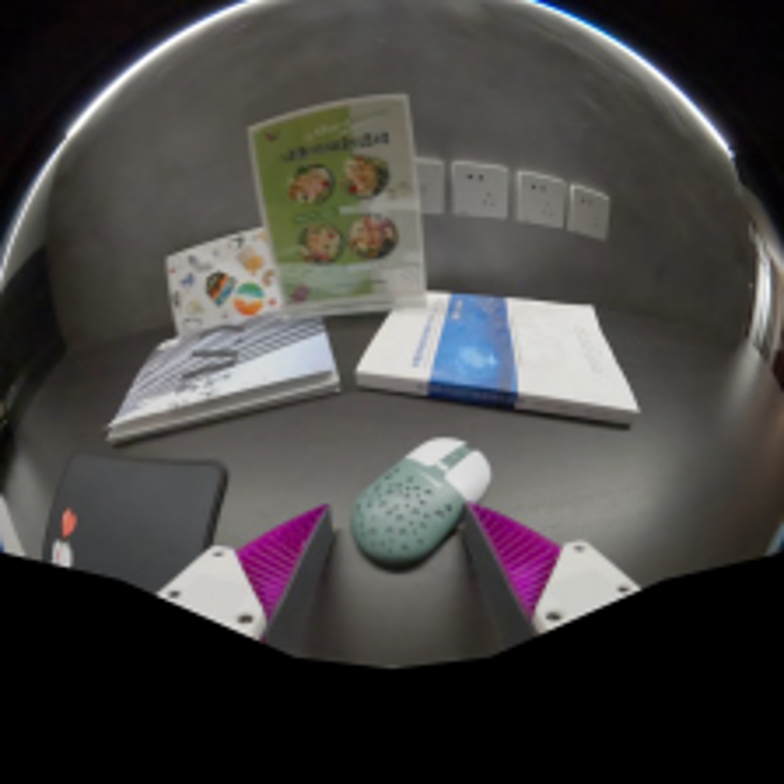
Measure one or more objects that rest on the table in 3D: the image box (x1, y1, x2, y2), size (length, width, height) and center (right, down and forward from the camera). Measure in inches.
- green and white mouse: [350, 438, 490, 567]; [4.0, 2.0, 1.4]; [0.8, 2.8, 7.5] in

